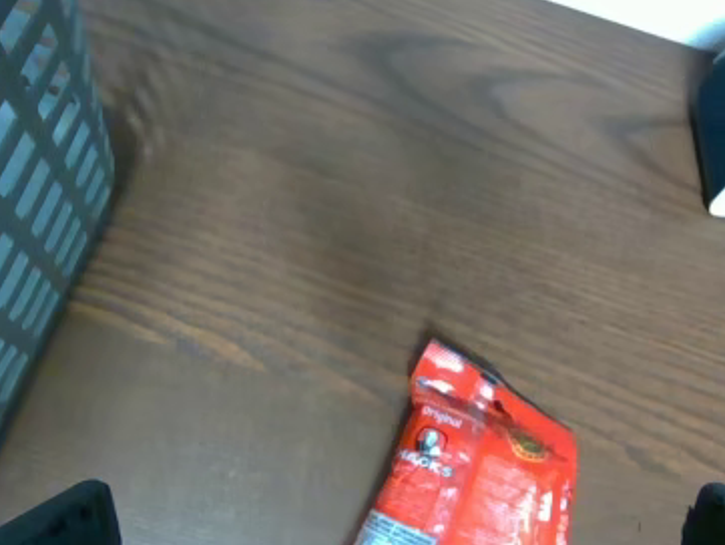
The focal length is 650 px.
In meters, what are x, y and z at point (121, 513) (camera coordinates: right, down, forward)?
(-0.139, 0.140, 0.380)

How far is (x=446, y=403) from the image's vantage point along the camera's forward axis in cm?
39.1

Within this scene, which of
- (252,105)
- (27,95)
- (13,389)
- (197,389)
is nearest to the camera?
(27,95)

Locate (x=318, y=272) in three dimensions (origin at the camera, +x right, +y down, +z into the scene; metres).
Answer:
(-0.029, 0.000, 0.439)

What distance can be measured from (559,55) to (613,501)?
341 millimetres

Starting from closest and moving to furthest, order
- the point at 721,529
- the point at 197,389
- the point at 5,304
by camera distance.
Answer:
the point at 721,529 → the point at 5,304 → the point at 197,389

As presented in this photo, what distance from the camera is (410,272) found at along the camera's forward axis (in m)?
0.45

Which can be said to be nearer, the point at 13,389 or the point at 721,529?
the point at 721,529

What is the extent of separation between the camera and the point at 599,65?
0.52 m

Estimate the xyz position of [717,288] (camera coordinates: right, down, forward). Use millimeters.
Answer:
(263, 12, 468)

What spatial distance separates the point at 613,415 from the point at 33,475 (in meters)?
0.36

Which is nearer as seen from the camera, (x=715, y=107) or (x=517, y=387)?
(x=517, y=387)

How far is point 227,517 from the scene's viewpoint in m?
0.39

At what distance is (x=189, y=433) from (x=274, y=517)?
72 mm

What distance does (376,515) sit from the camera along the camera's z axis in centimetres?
37.0

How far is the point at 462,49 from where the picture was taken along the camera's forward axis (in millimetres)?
511

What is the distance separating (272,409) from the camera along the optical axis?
1.338ft

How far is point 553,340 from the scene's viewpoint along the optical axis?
442mm

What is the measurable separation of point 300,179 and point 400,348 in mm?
137

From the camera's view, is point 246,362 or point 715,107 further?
point 715,107

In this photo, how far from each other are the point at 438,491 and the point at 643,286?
0.718 ft

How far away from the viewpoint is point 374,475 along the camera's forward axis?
40.1 cm

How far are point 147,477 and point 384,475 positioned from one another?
14.1 centimetres
